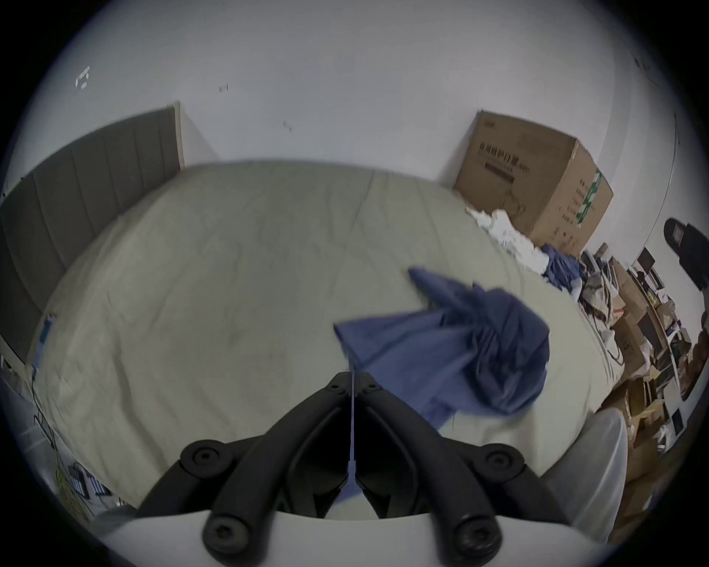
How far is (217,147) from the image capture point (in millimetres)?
758

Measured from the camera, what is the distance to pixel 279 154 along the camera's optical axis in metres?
0.857

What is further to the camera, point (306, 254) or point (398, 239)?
point (398, 239)

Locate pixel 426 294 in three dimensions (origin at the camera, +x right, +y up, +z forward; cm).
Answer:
(12.6, -1.7, 35.2)

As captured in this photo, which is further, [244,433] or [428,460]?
[244,433]

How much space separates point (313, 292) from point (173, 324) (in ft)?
0.725

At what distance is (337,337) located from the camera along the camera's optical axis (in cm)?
26.8

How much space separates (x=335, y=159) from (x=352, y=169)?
16.0 cm

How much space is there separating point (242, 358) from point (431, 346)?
0.244 m

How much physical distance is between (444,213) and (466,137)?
64.3 centimetres

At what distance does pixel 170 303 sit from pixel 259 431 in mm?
236

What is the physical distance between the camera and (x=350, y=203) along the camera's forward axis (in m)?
0.562

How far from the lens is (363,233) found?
1.498 feet

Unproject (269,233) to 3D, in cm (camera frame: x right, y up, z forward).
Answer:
(-17.5, 10.4, 40.1)

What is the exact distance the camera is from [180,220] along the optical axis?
1.290 ft

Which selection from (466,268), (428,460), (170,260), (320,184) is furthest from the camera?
(320,184)

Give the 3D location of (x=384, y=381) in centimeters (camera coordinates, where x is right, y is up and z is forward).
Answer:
(3.5, -11.3, 22.5)

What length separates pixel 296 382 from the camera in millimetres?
215

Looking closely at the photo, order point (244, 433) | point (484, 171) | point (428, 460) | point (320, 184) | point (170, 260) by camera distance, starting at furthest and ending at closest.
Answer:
point (484, 171), point (320, 184), point (170, 260), point (244, 433), point (428, 460)

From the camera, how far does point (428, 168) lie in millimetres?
974

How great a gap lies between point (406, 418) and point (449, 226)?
2.073 ft

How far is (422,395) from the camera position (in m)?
0.216

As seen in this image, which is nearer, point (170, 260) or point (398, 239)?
point (170, 260)
